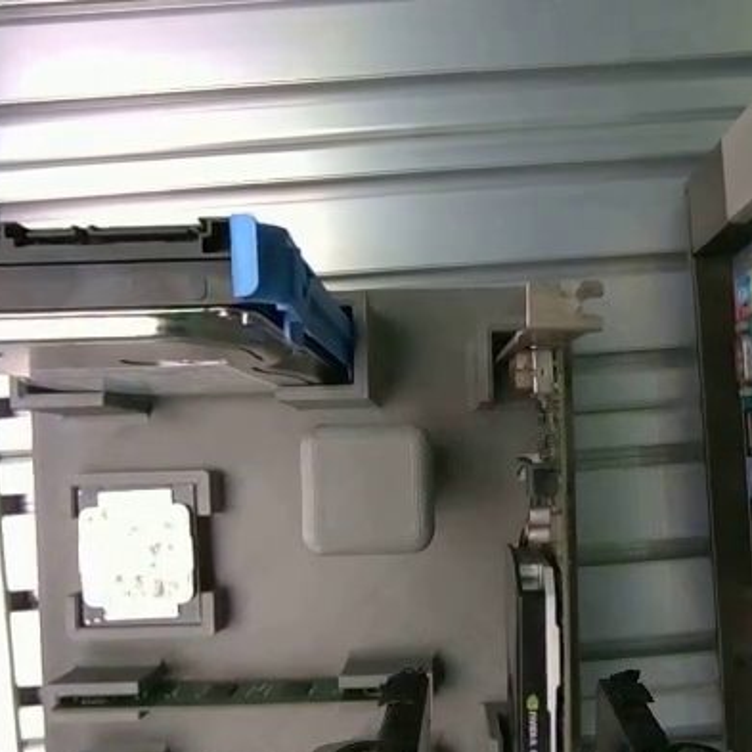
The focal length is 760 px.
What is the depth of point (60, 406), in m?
0.267
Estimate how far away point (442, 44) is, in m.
0.308
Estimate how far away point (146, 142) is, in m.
0.309
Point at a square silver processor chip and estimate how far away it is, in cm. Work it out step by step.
Location: (134, 540)
Endpoints: (137, 490), (137, 620)
Size in the image = 620 - 490 = 130 px
Physical size ≈ 5.0 cm
Distance from the camera = focal length · physical size / size in the image = 760 · 5.0 / 130 = 29.2 cm
